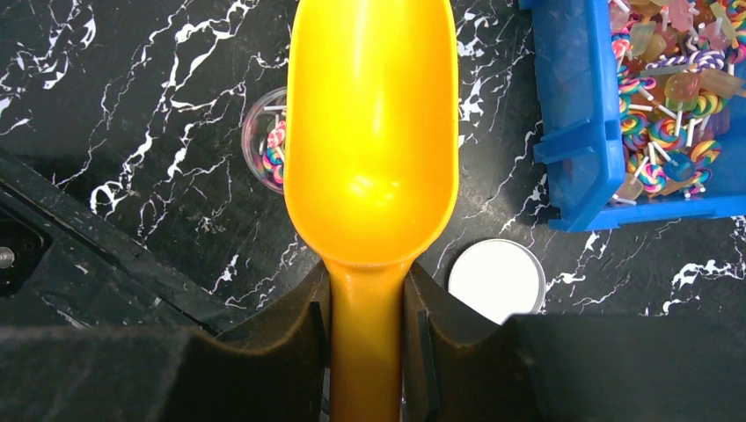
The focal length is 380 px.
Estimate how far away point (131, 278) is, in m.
0.357
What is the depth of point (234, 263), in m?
0.350
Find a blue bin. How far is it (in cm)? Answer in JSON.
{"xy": [579, 149], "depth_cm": 25.2}
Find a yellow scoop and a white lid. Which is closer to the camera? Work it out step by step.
Yellow scoop: pixel (371, 153), depth ~ 14.6 cm
White lid: pixel (495, 281), depth ~ 34.1 cm
Comparison: 14.6 < 34.1
Answer: yellow scoop
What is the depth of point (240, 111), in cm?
34.6
